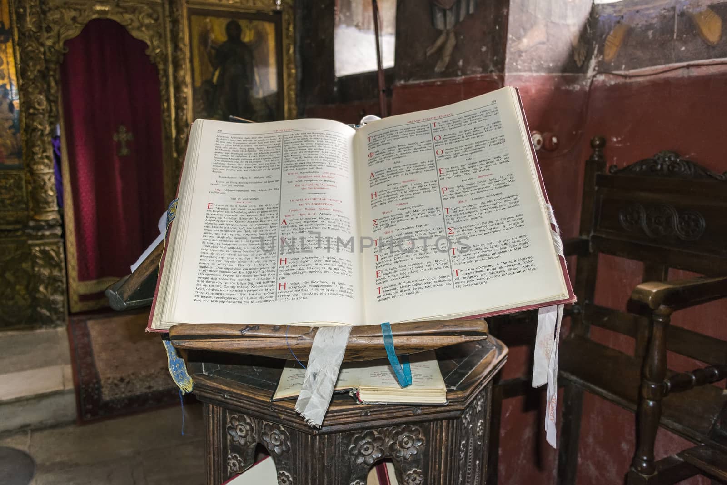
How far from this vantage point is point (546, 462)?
85.6 inches

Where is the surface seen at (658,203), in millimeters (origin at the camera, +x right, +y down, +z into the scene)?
(948, -124, 1751)

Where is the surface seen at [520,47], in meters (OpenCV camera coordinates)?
(0.51, -0.63, 1.76)

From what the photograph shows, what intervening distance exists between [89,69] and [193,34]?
69 centimetres

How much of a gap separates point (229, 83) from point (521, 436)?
2839mm

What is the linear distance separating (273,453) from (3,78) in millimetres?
3308

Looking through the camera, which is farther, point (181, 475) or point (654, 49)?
point (181, 475)

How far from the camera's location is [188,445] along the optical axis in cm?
235

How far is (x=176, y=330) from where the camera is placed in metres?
0.69

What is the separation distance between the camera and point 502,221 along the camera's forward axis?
2.53 feet

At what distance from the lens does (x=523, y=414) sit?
82.0 inches

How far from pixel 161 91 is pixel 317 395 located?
10.9 feet

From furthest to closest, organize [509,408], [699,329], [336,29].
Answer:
[336,29]
[509,408]
[699,329]

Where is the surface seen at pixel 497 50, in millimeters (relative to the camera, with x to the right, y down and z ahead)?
(433, -620, 1765)

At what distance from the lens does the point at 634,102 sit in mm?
1848

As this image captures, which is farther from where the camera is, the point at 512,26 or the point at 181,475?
the point at 181,475

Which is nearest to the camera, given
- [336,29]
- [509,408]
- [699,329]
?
[699,329]

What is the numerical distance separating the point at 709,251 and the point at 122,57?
135 inches

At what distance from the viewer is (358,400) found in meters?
0.82

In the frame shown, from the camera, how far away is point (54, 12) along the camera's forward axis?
326 centimetres

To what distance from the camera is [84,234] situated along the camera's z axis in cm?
358

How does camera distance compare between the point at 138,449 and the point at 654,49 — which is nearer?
the point at 654,49

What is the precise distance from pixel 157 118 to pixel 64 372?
1751 mm
